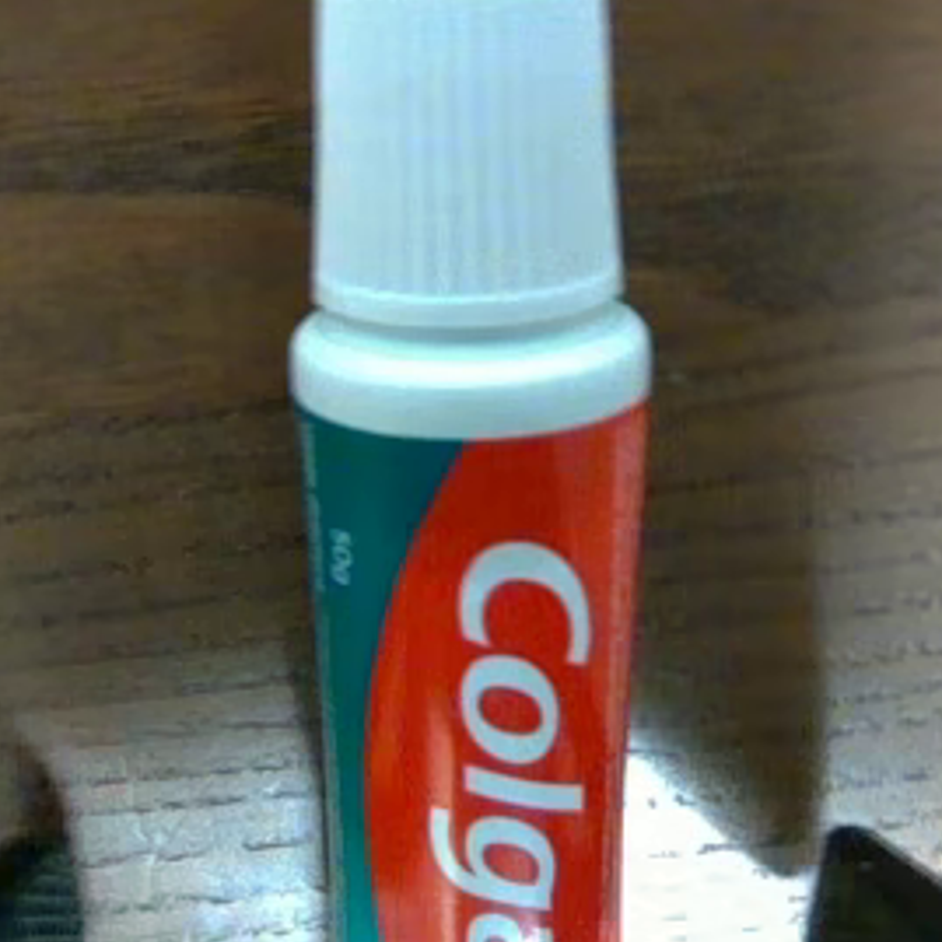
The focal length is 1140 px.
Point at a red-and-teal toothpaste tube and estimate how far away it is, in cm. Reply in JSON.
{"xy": [471, 344], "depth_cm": 6.3}
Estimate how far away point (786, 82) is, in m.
0.078
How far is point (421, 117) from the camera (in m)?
0.061
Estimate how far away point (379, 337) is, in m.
0.064
